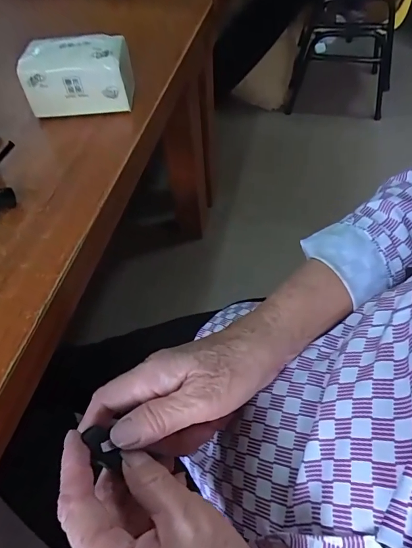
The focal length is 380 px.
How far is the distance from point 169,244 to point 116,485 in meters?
0.96

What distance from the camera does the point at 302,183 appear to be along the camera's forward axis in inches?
72.24

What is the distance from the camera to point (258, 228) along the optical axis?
120.8 cm

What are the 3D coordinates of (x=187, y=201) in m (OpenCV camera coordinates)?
(-0.057, -0.220, 1.155)

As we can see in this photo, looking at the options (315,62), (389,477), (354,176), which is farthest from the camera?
(354,176)

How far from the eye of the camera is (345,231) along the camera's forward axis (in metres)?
0.29

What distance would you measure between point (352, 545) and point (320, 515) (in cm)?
2.3

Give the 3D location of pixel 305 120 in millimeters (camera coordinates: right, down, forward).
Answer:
(408, -632, 1567)

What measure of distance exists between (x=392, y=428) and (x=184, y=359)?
4.68 inches

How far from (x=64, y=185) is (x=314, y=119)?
1.38m

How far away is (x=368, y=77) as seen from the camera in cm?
155.8

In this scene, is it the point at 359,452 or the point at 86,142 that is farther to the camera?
the point at 86,142

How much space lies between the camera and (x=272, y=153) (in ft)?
5.65

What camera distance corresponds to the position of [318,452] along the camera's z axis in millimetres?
218

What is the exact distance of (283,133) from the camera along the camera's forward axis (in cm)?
163.3

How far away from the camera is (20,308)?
1.135 feet

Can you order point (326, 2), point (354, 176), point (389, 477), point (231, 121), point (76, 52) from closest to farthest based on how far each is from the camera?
point (389, 477) < point (76, 52) < point (326, 2) < point (231, 121) < point (354, 176)

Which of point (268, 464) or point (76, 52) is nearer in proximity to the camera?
point (268, 464)

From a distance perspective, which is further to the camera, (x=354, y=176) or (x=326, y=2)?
(x=354, y=176)

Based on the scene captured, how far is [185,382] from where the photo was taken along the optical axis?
0.753 feet

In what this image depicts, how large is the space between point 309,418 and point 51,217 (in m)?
0.33

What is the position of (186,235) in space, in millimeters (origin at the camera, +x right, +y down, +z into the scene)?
(-60, -119, 1173)

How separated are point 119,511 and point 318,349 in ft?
0.54
